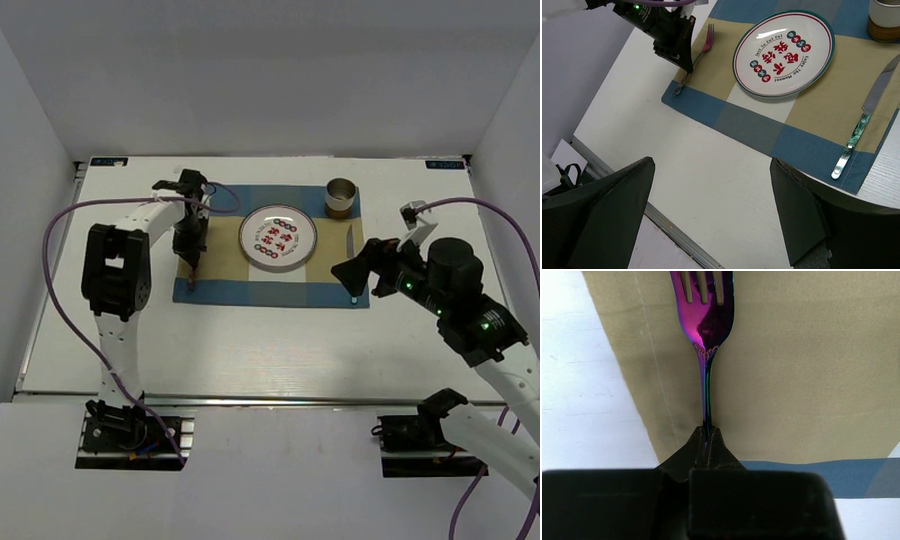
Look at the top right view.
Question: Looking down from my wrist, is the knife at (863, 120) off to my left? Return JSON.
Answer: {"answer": false}

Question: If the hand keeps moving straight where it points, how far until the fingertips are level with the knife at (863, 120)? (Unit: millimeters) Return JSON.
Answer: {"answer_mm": 160}

